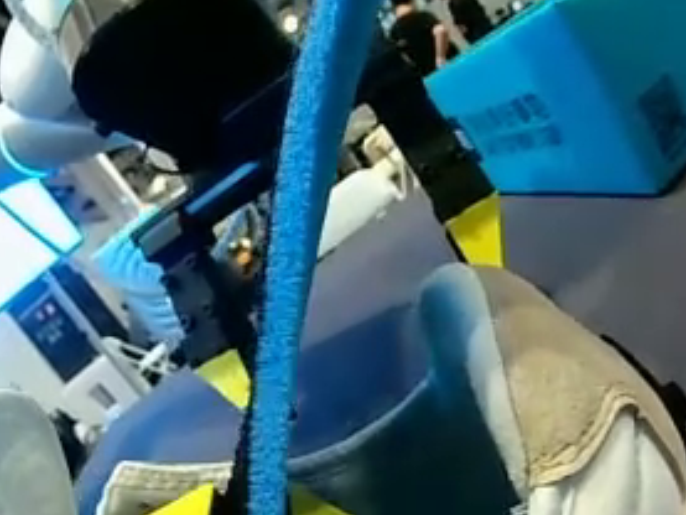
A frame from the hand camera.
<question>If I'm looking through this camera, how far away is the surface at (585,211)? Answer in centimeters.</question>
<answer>36.7 cm</answer>
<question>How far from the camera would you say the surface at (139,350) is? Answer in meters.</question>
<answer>4.130 m</answer>
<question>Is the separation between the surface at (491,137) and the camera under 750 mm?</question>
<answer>Yes</answer>
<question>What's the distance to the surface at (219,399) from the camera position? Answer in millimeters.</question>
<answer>562 mm</answer>
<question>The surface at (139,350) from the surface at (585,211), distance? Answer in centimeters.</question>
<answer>429.2 cm</answer>
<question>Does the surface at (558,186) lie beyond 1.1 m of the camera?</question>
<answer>No</answer>
